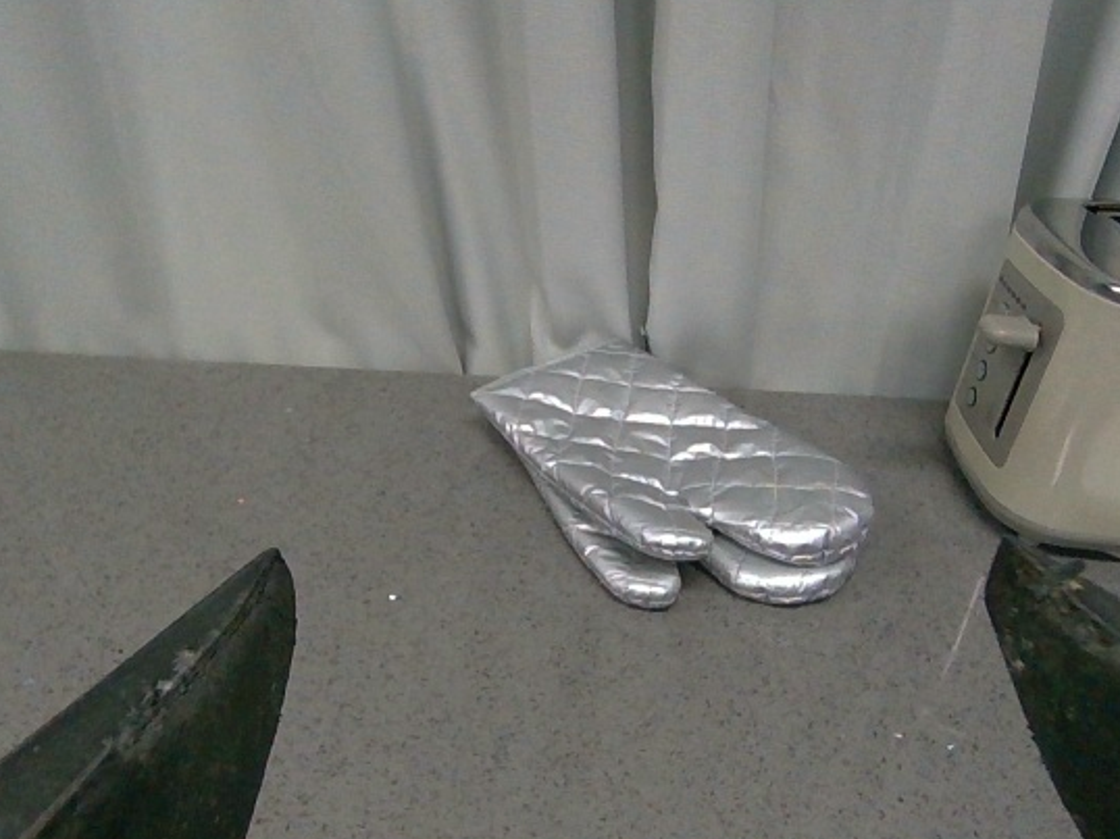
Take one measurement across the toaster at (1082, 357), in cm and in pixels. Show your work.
Real size ~ 22.9 cm
Edges: (1082, 202), (1082, 546)
Size in the image = 546 - 202 = 344 px
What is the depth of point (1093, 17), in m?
0.542
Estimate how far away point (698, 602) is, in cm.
49.3
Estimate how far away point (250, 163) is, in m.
0.622
